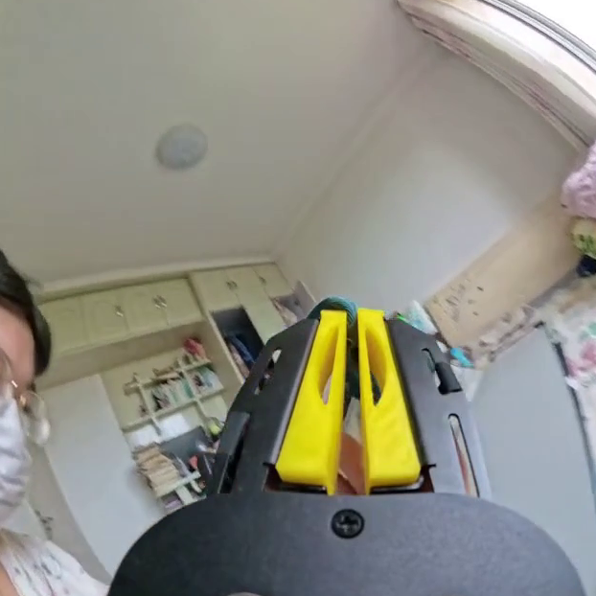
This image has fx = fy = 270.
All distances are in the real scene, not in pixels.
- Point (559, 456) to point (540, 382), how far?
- Somewhere around 0.69 m.
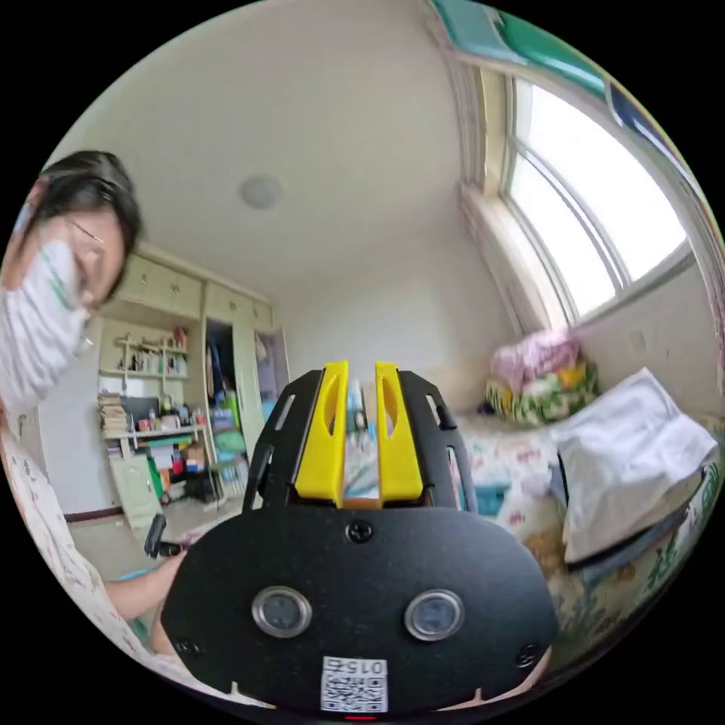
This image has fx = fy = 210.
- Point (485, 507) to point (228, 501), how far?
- Somewhere around 3.81 m.
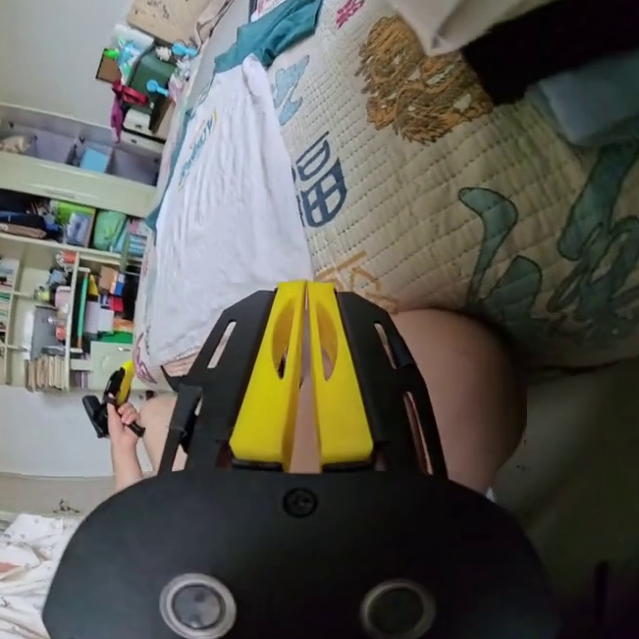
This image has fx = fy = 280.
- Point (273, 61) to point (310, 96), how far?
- Somewhere around 0.28 m.
